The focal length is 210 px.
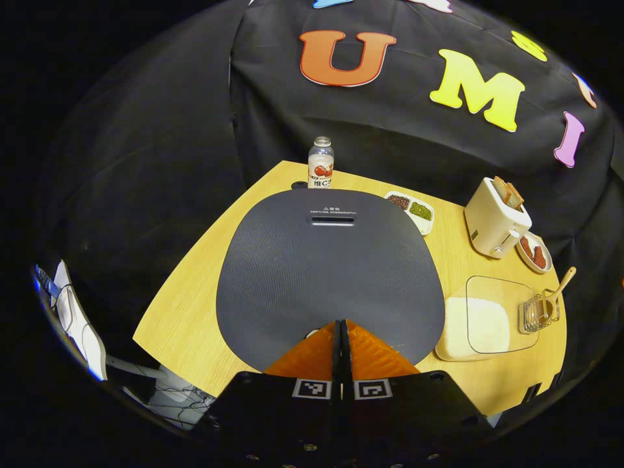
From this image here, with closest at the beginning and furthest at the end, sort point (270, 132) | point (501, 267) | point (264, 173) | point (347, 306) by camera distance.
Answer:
point (347, 306) < point (501, 267) < point (270, 132) < point (264, 173)

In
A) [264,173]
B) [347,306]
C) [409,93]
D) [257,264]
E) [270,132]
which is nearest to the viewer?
[347,306]

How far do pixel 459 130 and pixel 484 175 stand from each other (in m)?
0.216

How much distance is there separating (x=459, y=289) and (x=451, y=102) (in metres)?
0.655

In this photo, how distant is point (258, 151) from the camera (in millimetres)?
794

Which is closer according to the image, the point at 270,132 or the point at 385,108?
the point at 385,108

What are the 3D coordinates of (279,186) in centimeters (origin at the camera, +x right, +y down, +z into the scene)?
(-9.9, -16.1, 60.2)

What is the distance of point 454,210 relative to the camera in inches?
21.25

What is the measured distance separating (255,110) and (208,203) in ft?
1.566

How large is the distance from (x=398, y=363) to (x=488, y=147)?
0.800m

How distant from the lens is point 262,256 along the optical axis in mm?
183

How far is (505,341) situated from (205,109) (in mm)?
1161

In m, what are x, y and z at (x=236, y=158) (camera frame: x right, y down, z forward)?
(-0.337, -0.360, 0.801)

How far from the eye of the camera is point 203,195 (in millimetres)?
780

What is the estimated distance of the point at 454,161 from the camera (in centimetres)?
55.7

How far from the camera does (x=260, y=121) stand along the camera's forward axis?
69.2 centimetres

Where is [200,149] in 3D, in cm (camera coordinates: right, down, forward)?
(-44.0, -35.9, 64.9)

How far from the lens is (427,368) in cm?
24.1

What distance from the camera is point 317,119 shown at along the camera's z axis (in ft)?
2.048

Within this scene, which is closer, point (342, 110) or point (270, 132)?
point (342, 110)

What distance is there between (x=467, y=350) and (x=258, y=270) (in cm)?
35.5

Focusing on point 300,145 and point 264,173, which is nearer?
point 300,145

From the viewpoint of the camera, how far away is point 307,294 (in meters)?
0.163
